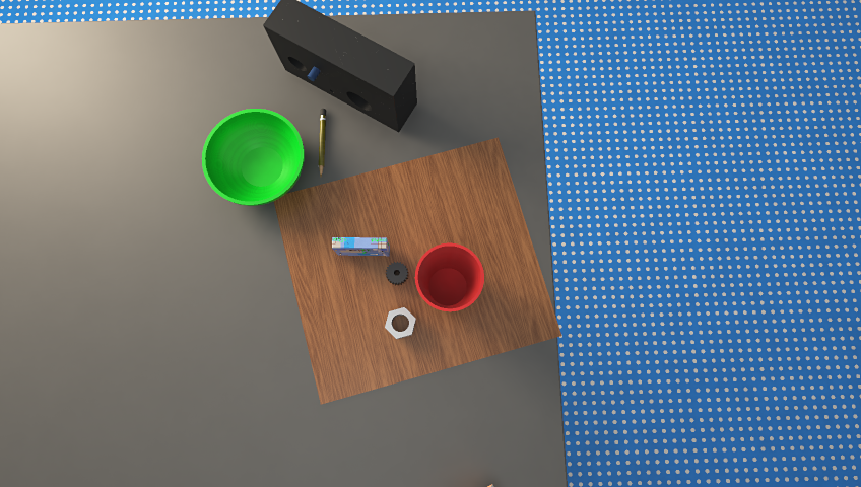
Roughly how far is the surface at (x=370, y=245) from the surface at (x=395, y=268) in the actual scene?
46 millimeters

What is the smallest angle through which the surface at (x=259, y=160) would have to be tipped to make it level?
0 deg

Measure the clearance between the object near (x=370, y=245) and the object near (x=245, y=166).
80 millimeters

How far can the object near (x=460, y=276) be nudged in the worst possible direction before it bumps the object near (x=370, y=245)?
47 millimeters

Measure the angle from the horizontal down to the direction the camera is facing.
78 deg

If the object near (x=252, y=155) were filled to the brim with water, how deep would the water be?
38 millimeters

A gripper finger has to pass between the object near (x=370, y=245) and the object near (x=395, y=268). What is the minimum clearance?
12 millimeters

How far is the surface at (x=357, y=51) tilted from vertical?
90 deg

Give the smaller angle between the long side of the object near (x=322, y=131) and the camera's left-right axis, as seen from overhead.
90 deg

